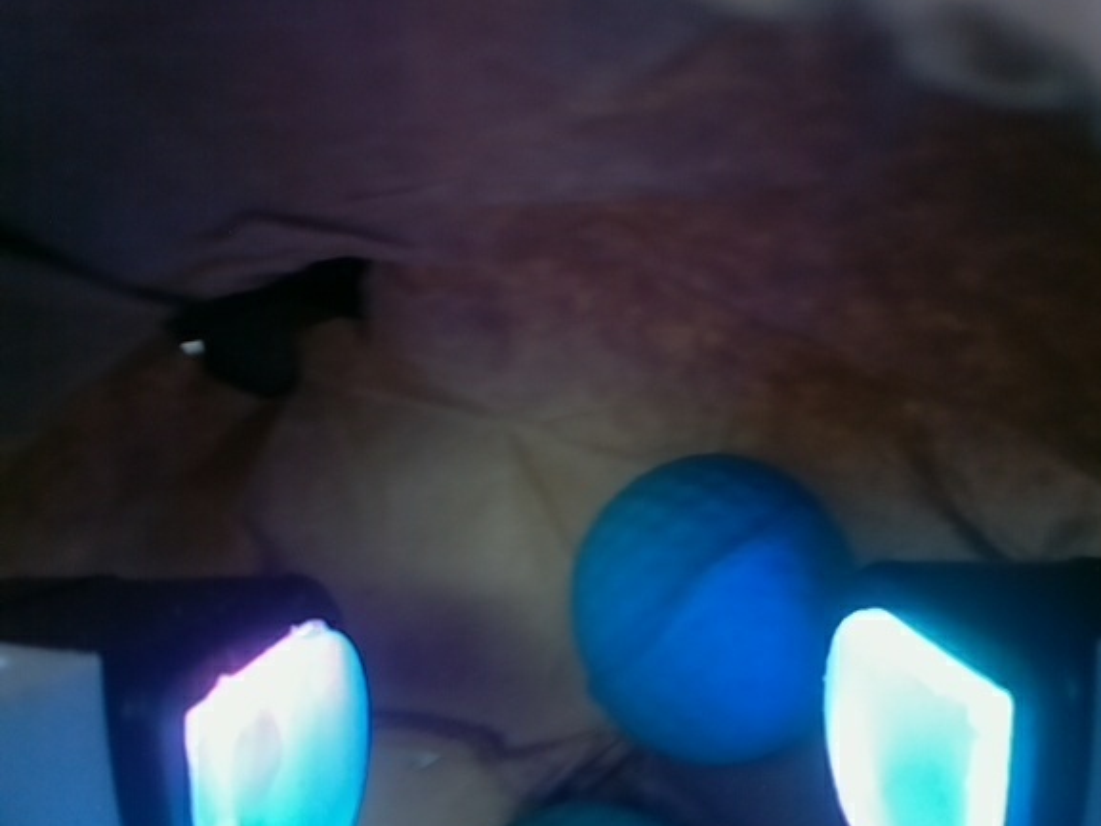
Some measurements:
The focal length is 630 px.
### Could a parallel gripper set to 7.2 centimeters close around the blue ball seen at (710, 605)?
yes

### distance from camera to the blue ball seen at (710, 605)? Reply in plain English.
Roughly 7.4 centimeters.

